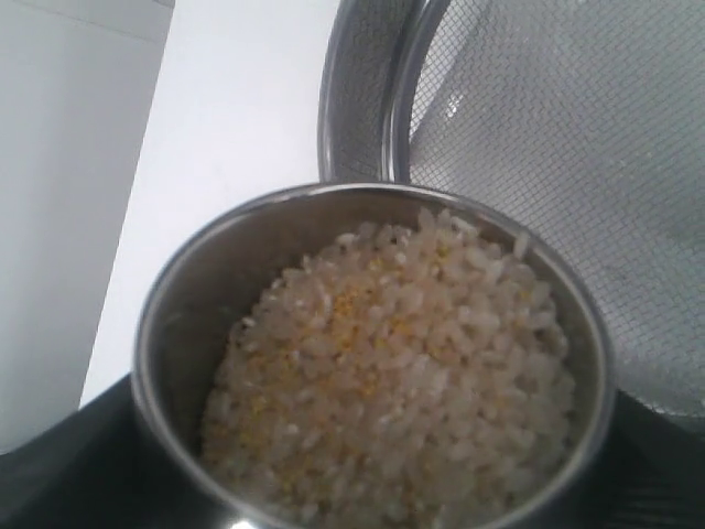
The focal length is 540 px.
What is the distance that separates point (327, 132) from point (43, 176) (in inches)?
29.83

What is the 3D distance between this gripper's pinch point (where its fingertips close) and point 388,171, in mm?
117

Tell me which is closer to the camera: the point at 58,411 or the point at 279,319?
the point at 279,319

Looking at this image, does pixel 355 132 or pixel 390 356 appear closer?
pixel 390 356

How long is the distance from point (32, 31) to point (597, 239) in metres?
0.785

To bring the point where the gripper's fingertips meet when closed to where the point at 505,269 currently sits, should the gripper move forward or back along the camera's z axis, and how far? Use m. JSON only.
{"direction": "back", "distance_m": 0.019}

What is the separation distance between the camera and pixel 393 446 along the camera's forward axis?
0.254 feet

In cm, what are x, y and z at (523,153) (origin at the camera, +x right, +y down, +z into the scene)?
(6.2, -3.1, 19.6)

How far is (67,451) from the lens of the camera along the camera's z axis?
69mm

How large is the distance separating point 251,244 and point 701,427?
0.142 m

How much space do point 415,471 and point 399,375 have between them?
0.021 m

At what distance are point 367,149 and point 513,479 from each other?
0.153m

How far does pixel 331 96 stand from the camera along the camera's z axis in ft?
0.630

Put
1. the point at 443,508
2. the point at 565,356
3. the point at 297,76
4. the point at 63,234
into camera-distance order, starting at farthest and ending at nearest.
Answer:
1. the point at 63,234
2. the point at 297,76
3. the point at 565,356
4. the point at 443,508

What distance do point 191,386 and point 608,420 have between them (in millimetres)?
68

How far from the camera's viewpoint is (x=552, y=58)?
0.618 ft

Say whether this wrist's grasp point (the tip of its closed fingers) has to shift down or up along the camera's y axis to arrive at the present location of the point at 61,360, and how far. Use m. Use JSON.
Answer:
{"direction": "down", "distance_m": 0.177}

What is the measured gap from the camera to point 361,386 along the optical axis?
0.300 feet

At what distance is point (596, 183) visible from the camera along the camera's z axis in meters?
0.180

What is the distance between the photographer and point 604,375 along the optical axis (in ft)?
0.267

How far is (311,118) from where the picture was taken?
0.982ft

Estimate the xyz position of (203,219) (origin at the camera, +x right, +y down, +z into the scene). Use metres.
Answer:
(-0.100, -0.014, 0.366)

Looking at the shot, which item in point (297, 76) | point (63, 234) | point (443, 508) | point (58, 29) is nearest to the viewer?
point (443, 508)

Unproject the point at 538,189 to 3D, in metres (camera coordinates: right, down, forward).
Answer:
(0.066, -0.018, 0.194)

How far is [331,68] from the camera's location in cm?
18.9

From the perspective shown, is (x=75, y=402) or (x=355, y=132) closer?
(x=355, y=132)

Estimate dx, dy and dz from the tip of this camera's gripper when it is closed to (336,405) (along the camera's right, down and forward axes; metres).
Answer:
(-0.004, -0.005, -0.031)
